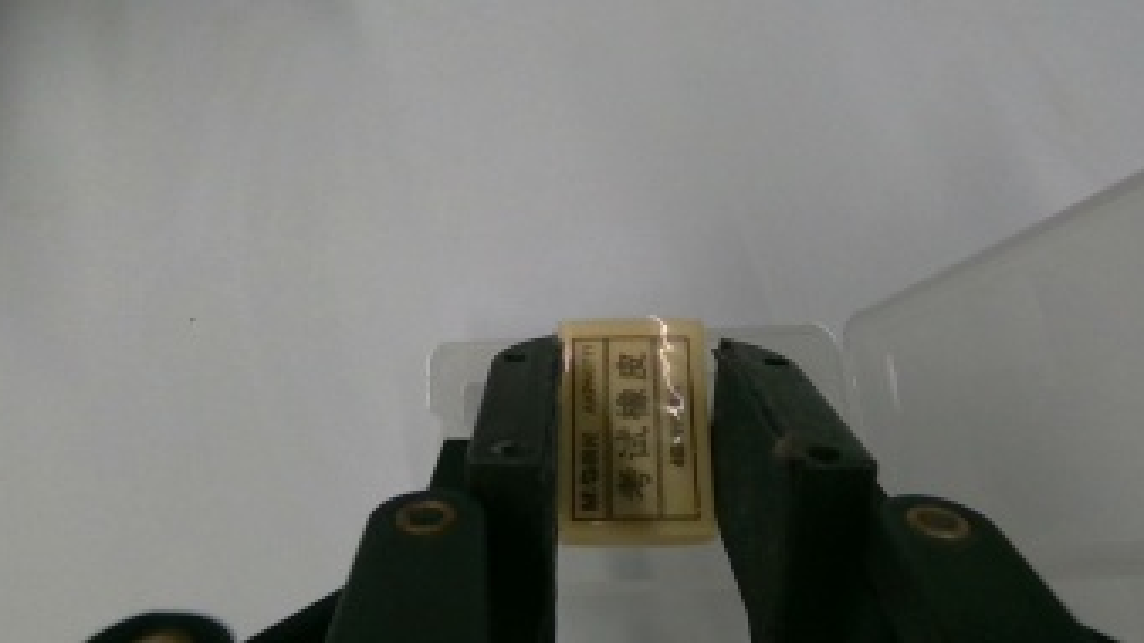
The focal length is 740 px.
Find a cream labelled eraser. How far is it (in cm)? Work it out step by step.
Pixel: (638, 485)
Edge pixels: (638, 323), (638, 543)
Span in pixels = 543 - 323 = 220 px
Real span ≈ 2.6 cm
Depth = focal length · real span / span in pixels = 740 · 2.6 / 220 = 8.7 cm
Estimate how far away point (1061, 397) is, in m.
0.14
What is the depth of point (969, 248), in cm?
15.4
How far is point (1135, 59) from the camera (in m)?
0.17
